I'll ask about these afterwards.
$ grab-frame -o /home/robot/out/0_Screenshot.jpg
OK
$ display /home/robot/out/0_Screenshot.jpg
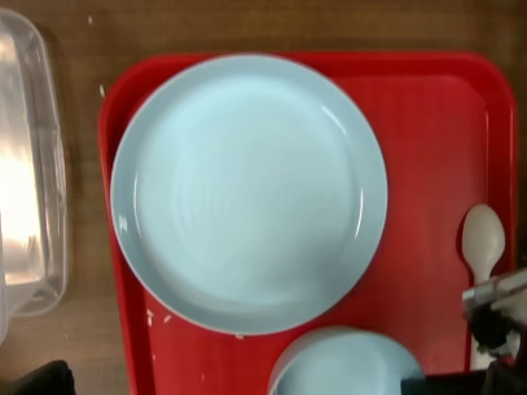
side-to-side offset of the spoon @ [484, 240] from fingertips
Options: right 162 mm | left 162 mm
right 162 mm
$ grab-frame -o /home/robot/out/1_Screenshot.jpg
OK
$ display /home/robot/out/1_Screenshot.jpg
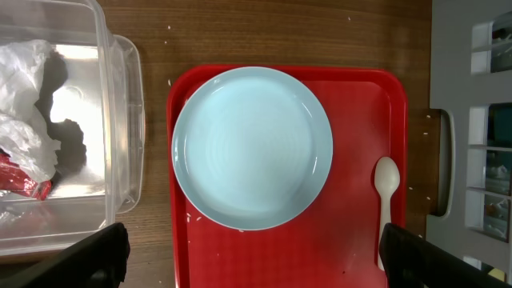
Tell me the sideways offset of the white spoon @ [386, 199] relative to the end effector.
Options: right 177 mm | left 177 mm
right 177 mm
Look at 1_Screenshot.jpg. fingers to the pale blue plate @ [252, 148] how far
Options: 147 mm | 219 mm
219 mm
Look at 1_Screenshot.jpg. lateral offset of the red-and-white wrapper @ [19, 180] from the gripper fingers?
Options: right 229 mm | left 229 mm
left 229 mm
